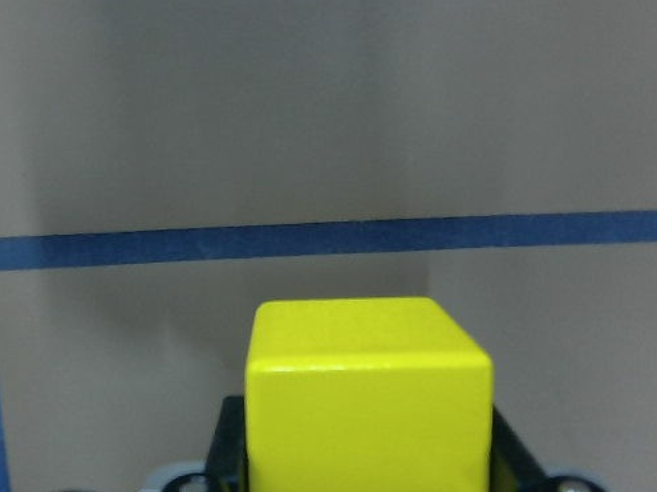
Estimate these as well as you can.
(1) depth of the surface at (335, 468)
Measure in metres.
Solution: ~0.123 m
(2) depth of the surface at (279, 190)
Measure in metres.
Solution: ~0.184 m
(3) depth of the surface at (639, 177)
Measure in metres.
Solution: ~0.197 m
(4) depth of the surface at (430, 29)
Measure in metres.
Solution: ~0.183 m
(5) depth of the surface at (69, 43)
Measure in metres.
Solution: ~0.171 m
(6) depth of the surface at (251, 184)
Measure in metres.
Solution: ~0.183 m
